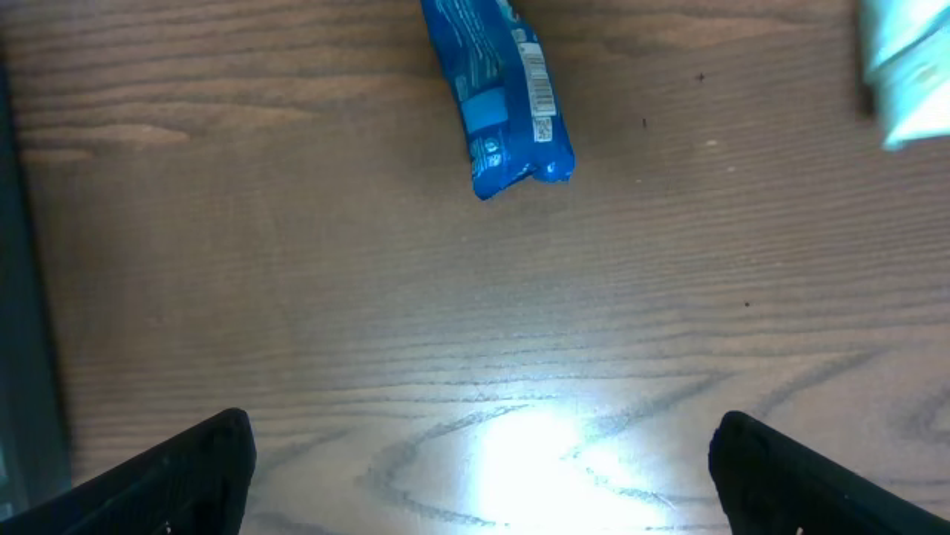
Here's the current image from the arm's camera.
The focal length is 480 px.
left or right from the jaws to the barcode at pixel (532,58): right
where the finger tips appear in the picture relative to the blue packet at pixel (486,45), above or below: below
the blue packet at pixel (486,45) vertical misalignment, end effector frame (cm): up 7
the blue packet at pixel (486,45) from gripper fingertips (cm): 20
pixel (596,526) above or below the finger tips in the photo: below
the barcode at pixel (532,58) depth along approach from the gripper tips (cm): 18
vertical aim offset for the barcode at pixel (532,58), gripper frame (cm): up 6
